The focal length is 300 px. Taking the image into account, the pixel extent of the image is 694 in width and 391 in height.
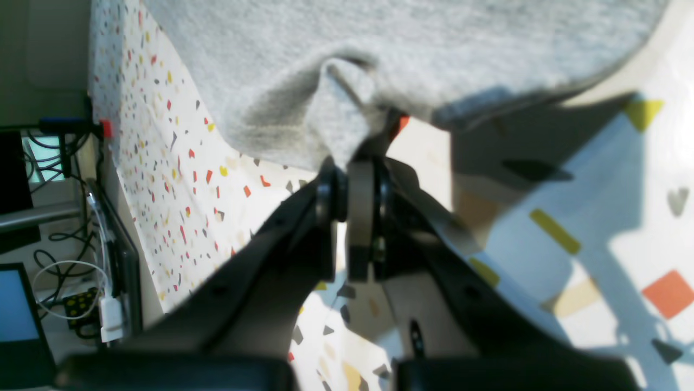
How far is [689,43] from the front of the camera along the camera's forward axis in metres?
0.061
